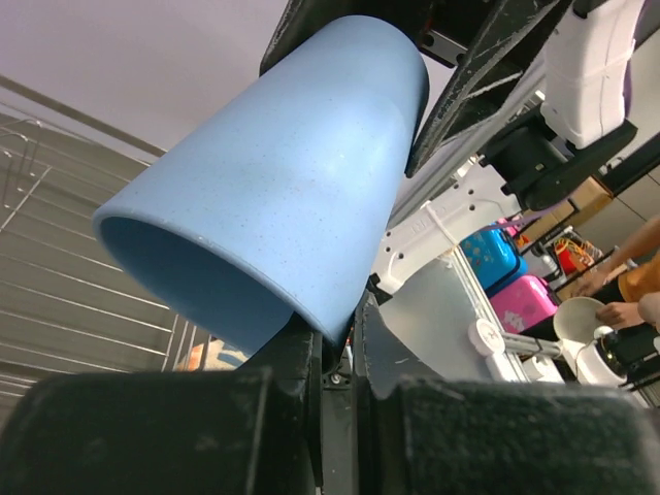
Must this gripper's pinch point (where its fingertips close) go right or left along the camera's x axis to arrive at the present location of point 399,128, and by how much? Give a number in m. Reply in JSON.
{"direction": "right", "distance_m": 0.022}

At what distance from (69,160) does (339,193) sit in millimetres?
567

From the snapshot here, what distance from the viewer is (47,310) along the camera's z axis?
16.08 inches

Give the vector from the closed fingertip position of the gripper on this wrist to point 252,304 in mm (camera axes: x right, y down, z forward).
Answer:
(-32, 2, 4)

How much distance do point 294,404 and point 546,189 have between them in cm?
46.4

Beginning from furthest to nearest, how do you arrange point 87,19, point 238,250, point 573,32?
point 87,19 > point 573,32 > point 238,250

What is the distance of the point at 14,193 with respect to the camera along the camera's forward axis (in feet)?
1.520

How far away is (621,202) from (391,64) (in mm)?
3927

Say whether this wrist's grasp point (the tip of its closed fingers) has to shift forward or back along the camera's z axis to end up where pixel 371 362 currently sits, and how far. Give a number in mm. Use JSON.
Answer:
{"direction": "back", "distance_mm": 68}

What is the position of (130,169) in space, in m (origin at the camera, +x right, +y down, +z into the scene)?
(-0.304, -0.117, 0.595)

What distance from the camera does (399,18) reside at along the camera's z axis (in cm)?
20.2

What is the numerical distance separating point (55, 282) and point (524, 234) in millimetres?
3500

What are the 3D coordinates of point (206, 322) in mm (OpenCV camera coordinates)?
(-48, 28, 151)

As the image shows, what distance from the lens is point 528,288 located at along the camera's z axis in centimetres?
234.4

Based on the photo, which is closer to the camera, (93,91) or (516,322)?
(93,91)

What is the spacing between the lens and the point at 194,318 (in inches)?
5.90

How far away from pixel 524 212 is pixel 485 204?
0.056m

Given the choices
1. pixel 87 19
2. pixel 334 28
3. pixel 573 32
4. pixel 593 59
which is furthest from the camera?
pixel 87 19

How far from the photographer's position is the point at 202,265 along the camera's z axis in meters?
0.150

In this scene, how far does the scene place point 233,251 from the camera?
90 millimetres

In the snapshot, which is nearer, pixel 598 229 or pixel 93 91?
pixel 93 91

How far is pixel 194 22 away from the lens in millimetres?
539

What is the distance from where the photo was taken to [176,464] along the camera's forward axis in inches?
1.18

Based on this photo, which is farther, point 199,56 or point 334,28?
point 199,56

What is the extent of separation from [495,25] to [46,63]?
617mm

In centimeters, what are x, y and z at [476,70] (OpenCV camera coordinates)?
(5.4, -6.8, 15.3)

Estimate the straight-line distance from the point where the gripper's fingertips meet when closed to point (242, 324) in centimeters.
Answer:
3.7
